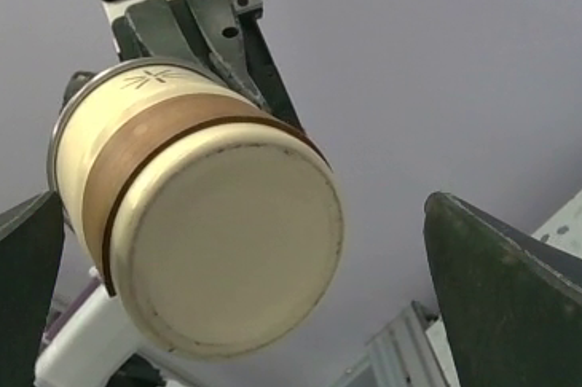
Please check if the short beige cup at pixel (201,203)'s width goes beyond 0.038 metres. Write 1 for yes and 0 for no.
1
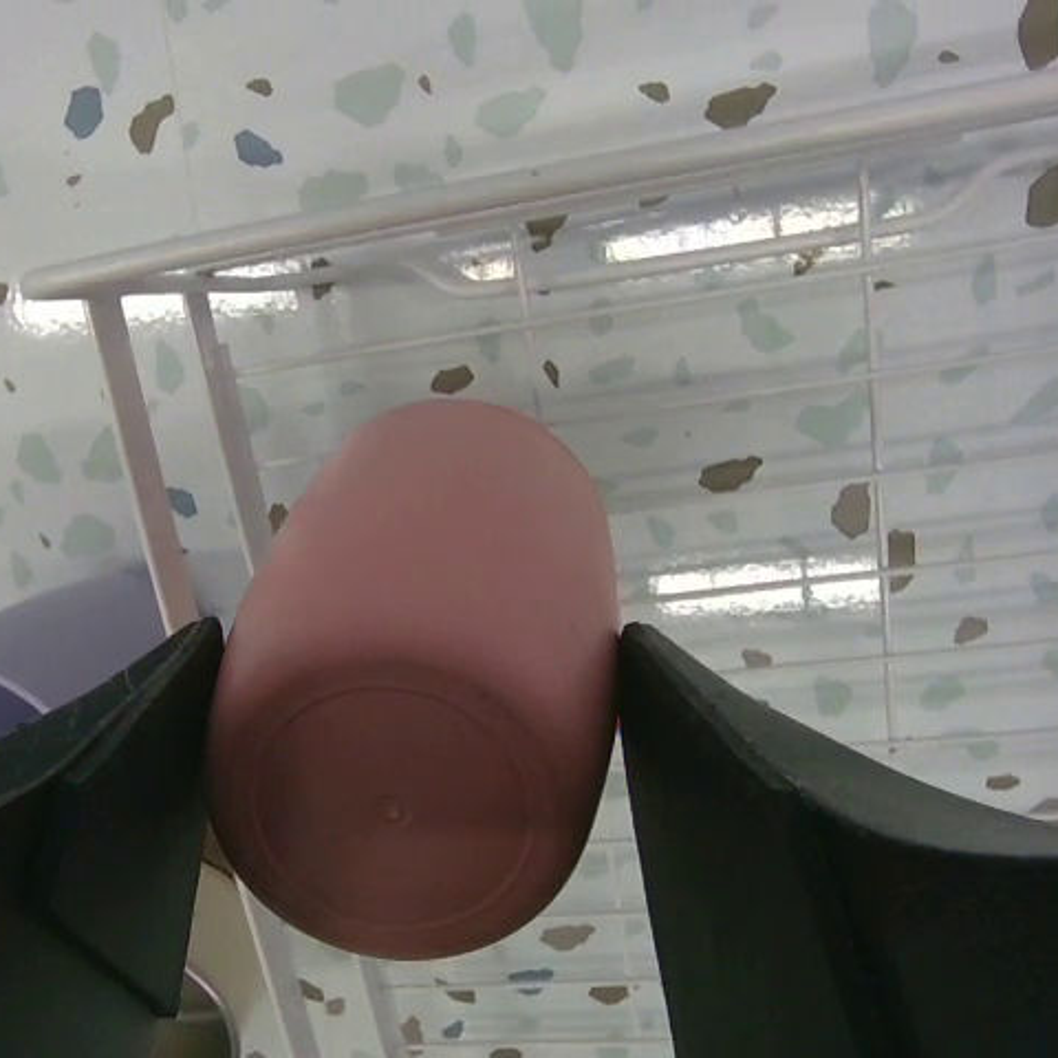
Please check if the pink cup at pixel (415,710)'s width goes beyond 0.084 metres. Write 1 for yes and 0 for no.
0
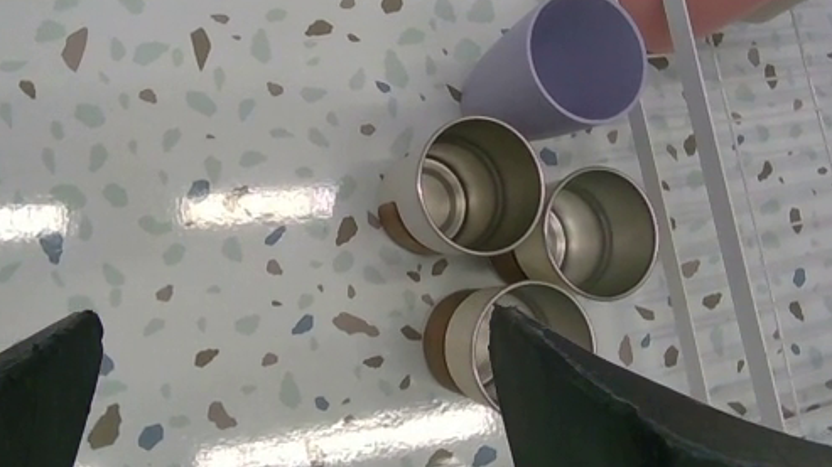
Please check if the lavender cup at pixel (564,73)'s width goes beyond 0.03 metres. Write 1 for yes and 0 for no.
1
